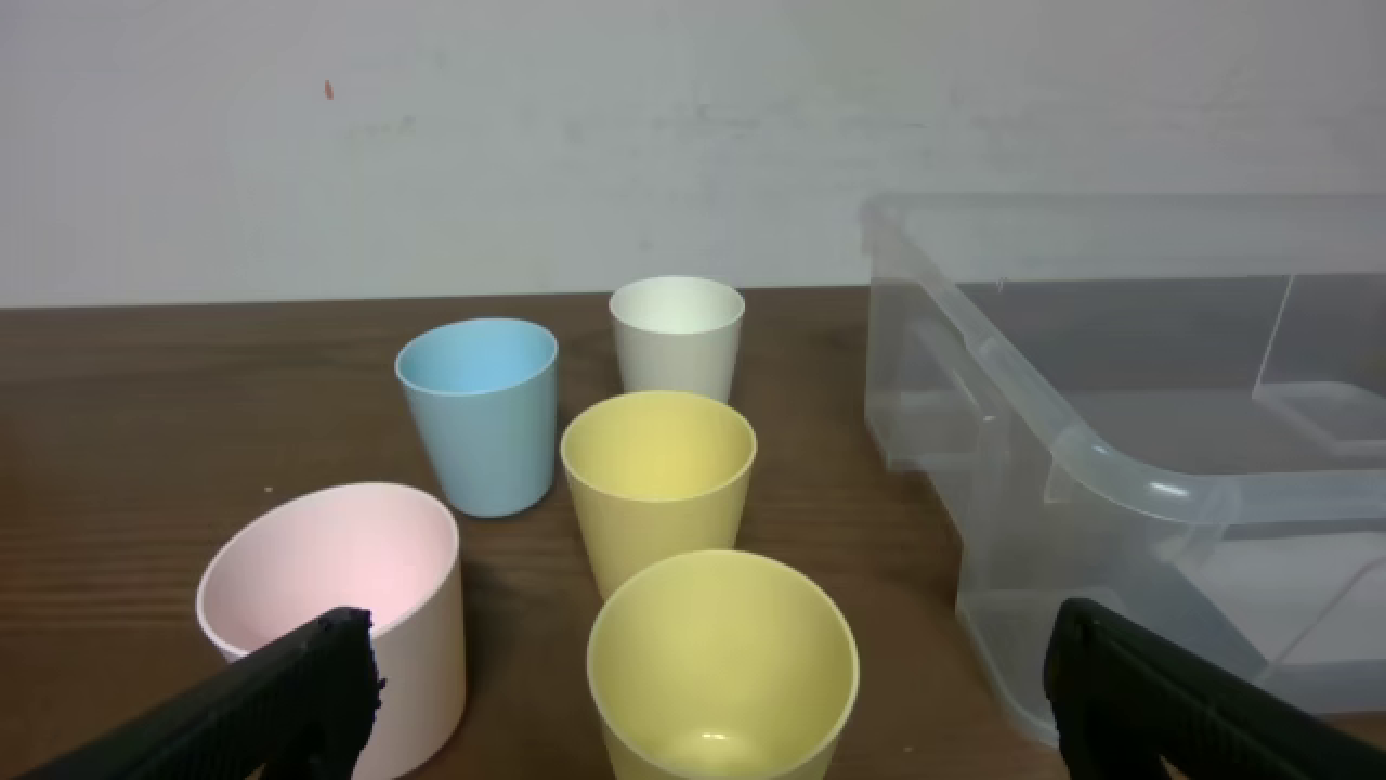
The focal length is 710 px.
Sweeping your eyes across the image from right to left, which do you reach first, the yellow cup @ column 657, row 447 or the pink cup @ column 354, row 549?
The yellow cup.
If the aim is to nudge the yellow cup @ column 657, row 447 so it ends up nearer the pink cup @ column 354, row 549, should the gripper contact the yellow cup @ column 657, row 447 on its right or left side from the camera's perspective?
Right.
